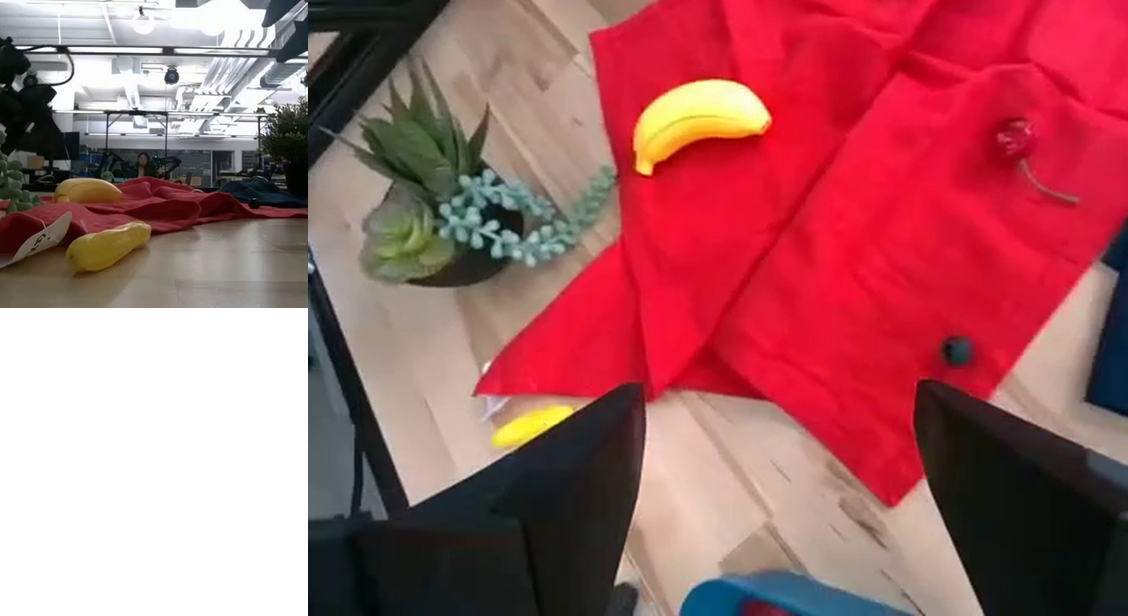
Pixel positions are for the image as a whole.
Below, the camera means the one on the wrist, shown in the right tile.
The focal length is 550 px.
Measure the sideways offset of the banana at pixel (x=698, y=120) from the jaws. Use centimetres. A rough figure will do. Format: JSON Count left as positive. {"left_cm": 3}
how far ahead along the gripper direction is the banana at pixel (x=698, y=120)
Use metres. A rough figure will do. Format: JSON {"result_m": 0.26}
